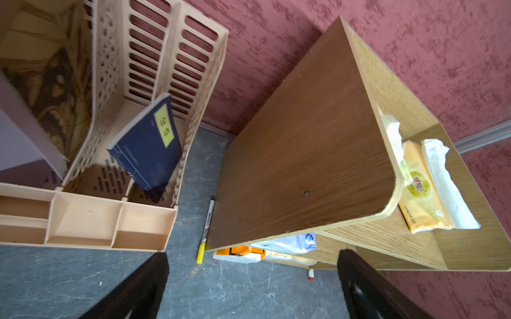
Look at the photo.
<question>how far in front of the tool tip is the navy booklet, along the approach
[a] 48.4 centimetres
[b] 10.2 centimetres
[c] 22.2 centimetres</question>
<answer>c</answer>
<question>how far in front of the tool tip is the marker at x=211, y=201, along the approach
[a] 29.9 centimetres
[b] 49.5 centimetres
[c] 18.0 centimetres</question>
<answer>a</answer>
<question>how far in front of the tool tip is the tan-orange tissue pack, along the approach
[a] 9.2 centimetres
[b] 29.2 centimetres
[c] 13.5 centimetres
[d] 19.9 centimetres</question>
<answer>c</answer>
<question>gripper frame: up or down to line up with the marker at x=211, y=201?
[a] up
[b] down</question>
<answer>b</answer>
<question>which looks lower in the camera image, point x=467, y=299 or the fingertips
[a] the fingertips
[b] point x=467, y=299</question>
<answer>b</answer>
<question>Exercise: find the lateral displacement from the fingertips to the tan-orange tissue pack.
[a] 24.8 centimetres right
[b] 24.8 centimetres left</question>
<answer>a</answer>
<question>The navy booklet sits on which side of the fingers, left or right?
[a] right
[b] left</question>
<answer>b</answer>
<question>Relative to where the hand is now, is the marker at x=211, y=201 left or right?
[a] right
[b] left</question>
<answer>b</answer>
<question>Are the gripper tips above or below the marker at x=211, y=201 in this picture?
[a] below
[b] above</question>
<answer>a</answer>
